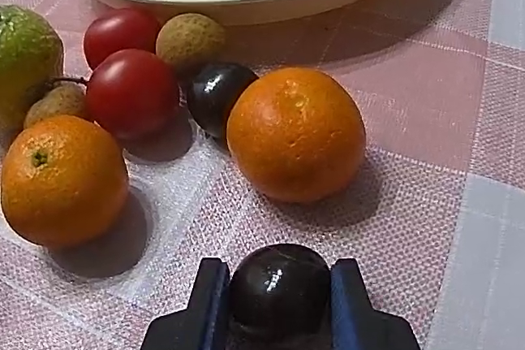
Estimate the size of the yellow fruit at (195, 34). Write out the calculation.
Actual size ~ 2.3 cm
Opposite edges: (169, 65), (211, 18)
Size in the image = sqrt((211 - 169)**2 + (65 - 18)**2) = 63 px
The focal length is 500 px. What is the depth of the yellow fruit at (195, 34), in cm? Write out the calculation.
Depth = focal length * actual size / size in the image = 500 * 2.3 / 63 = 18.3 cm
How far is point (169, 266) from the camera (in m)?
0.142
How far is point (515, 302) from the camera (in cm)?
12.6
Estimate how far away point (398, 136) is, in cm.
16.7
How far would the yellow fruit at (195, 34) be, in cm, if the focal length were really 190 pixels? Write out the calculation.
Depth = focal length * actual size / size in the image = 190 * 2.3 / 63 = 6.9 cm
